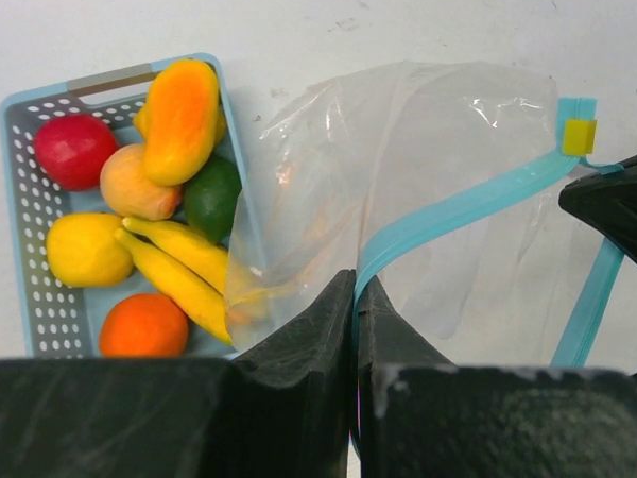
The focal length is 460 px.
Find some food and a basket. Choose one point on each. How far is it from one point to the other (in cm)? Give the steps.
Food: at (75, 146), depth ≈ 43.7 cm
Basket: at (64, 312), depth ≈ 43.4 cm
Gap across the image ≈ 16.0 cm
Depth gap = 43.7 − 43.4 = 0.3 cm
Straight-line distance = √(gap across the image² + depth gap²) = √(16.0² + 0.3²) = 16.0 cm
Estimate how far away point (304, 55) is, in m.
0.54
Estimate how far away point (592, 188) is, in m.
0.23
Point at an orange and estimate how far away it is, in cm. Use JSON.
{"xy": [144, 329], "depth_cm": 40.1}
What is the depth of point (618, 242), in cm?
23.0
